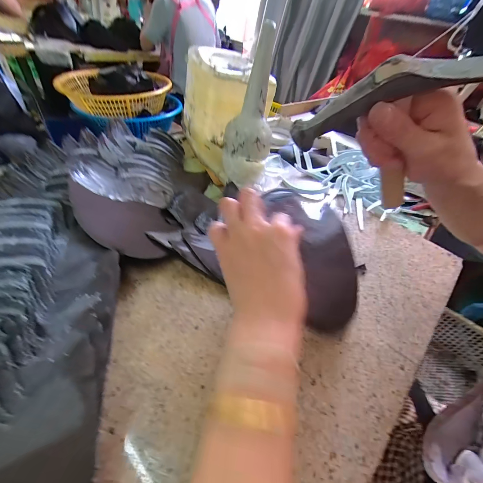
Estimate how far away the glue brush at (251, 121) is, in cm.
41.0
